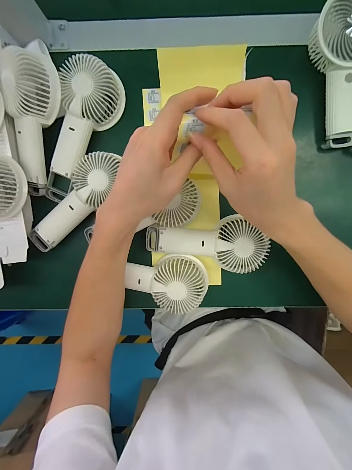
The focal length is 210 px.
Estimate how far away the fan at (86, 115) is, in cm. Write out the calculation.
Opposite edges: (77, 53), (61, 200)
True span ≈ 21.3 cm
Span in the image = √((77 − 61)² + (200 − 53)²) = 148 px
Depth = focal length × true span / span in the image = 210 × 21.3 / 148 = 30.2 cm
